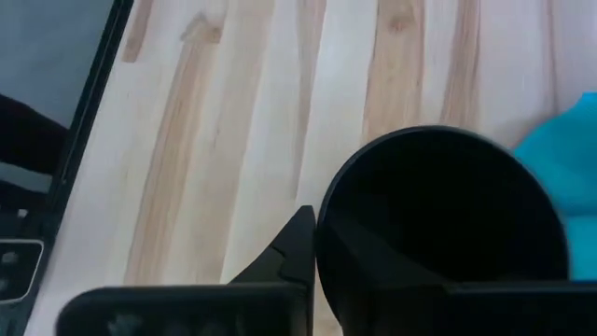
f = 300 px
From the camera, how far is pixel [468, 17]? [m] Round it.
~0.26 metres
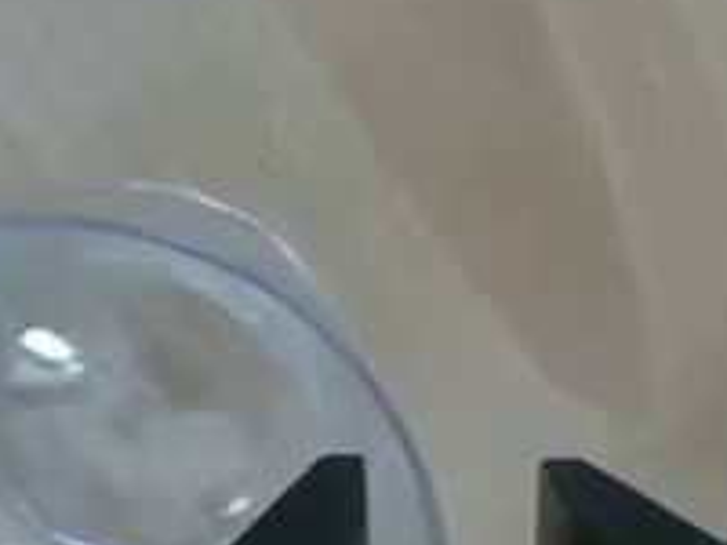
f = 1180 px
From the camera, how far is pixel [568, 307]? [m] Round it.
~0.19 metres
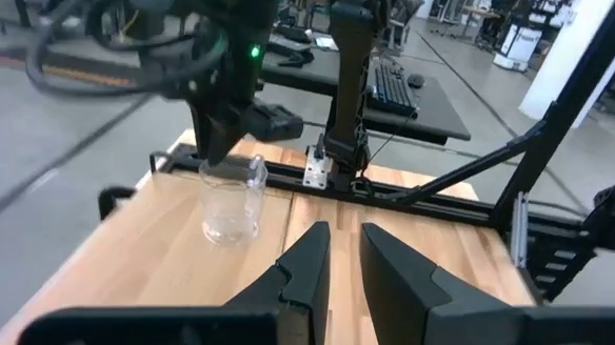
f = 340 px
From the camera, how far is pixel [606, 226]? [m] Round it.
~0.70 metres
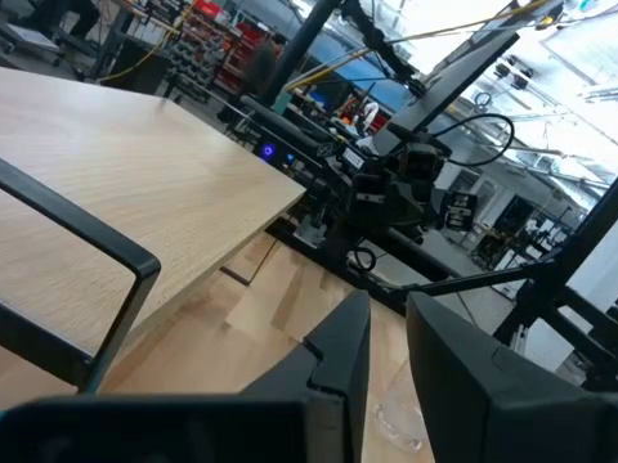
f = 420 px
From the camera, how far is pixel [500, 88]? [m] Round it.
~3.95 metres
